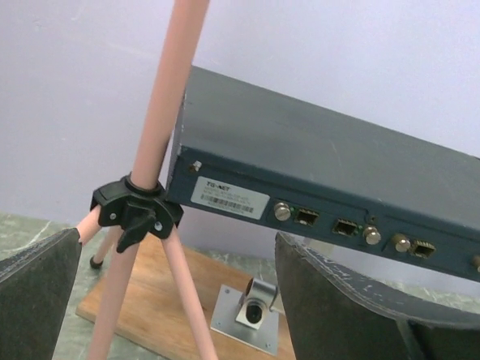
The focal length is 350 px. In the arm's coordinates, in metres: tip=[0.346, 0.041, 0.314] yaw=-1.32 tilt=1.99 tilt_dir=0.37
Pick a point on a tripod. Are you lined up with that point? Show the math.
Tripod: at (130, 207)
Where the gripper would land if it went straight down: (176, 237)
Offset right in the image: about -0.026 m
Offset up in the image: about 0.081 m
Image right, in the arm's axes = (cos(yaw), sin(yaw)) = (cos(-1.32), sin(-1.32)) = (0.248, -0.969)
Image up, in the arm's axes = (-sin(yaw), cos(yaw)) = (0.969, 0.248)
Move = offset right * image right + offset up * image up = -0.026 * (0.248, -0.969) + 0.081 * (0.969, 0.248) = (0.072, 0.045) m
New position = tip + move = (0.346, 0.041) + (0.072, 0.045) = (0.418, 0.086) m
Length of the move = sqrt(0.072^2 + 0.045^2) = 0.085 m
Lined up (within 0.02 m)? 0.085 >= 0.02, so no
